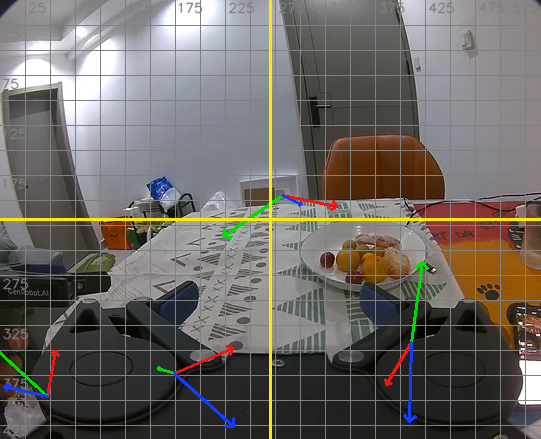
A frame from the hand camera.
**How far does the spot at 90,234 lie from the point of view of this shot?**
2.30 metres

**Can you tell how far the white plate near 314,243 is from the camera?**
0.44 metres

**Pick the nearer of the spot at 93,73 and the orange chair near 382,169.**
the orange chair near 382,169

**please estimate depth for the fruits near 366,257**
0.38 metres

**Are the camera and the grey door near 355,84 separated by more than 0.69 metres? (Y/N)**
Y

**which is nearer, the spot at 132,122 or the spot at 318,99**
the spot at 318,99

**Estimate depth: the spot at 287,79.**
1.64 metres

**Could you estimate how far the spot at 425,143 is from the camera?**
1.53 metres

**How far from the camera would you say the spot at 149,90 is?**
1.81 metres

